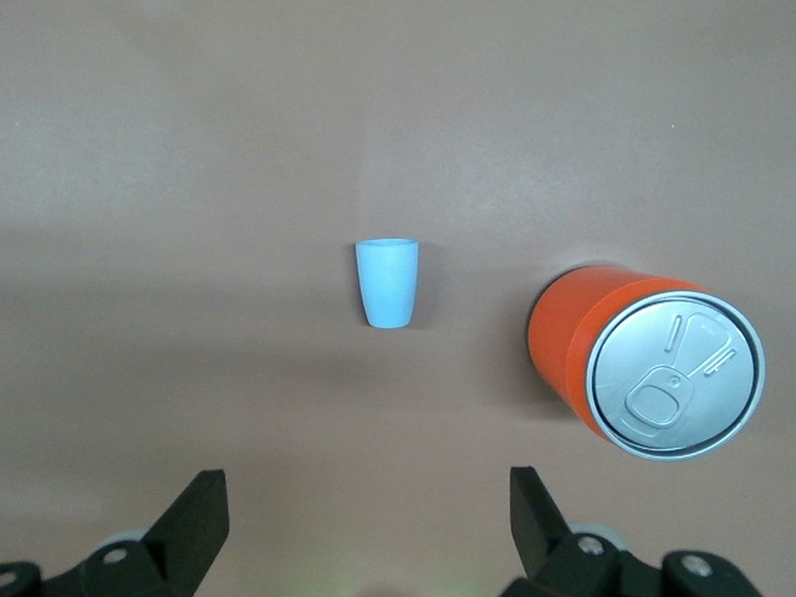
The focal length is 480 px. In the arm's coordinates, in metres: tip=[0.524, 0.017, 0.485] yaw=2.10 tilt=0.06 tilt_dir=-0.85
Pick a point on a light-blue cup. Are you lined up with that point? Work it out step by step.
Light-blue cup: at (386, 260)
Where the gripper would land: (409, 303)
Error right in the image ~ -0.027 m
Error up in the image ~ 0.054 m
Image right, in the arm's axes = (cos(yaw), sin(yaw)) = (cos(2.10), sin(2.10)) = (-0.505, 0.863)
Image up, in the arm's axes = (-sin(yaw), cos(yaw)) = (-0.863, -0.505)
Move = error right * image right + error up * image up = -0.027 * (-0.505, 0.863) + 0.054 * (-0.863, -0.505) = (-0.033, -0.051) m
New position = tip + move = (0.524, 0.017) + (-0.033, -0.051) = (0.491, -0.034) m
Length of the move = sqrt((-0.033)**2 + (-0.051)**2) = 0.061 m
Lined up (within 0.02 m)? 0.061 >= 0.02, so no
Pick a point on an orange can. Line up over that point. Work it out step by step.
Orange can: at (653, 360)
Where the gripper would land: (409, 303)
Error right in the image ~ 0.232 m
Error up in the image ~ -0.034 m
Image right, in the arm's axes = (cos(yaw), sin(yaw)) = (cos(2.10), sin(2.10)) = (-0.505, 0.863)
Image up, in the arm's axes = (-sin(yaw), cos(yaw)) = (-0.863, -0.505)
Move = error right * image right + error up * image up = 0.232 * (-0.505, 0.863) + (-0.034) * (-0.863, -0.505) = (-0.088, 0.217) m
New position = tip + move = (0.524, 0.017) + (-0.088, 0.217) = (0.436, 0.234) m
Length of the move = sqrt((-0.088)**2 + 0.217**2) = 0.234 m
Already lined up (within 0.02 m)? 0.234 >= 0.02, so no
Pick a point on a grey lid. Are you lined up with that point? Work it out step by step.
Grey lid: at (675, 373)
Where the gripper would land: (409, 303)
Error right in the image ~ 0.254 m
Error up in the image ~ -0.048 m
Image right, in the arm's axes = (cos(yaw), sin(yaw)) = (cos(2.10), sin(2.10)) = (-0.505, 0.863)
Image up, in the arm's axes = (-sin(yaw), cos(yaw)) = (-0.863, -0.505)
Move = error right * image right + error up * image up = 0.254 * (-0.505, 0.863) + (-0.048) * (-0.863, -0.505) = (-0.087, 0.243) m
New position = tip + move = (0.524, 0.017) + (-0.087, 0.243) = (0.437, 0.260) m
Length of the move = sqrt((-0.087)**2 + 0.243**2) = 0.258 m
Lined up (within 0.02 m)? 0.258 >= 0.02, so no
